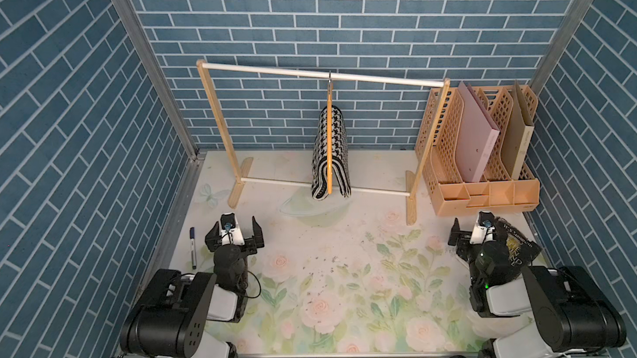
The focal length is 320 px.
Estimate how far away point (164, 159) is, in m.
1.080
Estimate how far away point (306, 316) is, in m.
0.850
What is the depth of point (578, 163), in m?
0.875
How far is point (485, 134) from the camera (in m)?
0.889
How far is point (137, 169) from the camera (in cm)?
92.7
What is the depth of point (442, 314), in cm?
85.8
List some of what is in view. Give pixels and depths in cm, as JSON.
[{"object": "tan folder", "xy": [520, 127], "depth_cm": 90.1}, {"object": "pink folder", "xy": [478, 133], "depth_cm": 89.0}]
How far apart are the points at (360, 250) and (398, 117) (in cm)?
49.5
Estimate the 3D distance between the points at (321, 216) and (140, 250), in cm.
54.2
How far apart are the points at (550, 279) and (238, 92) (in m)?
0.969
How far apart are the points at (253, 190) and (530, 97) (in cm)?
96.9
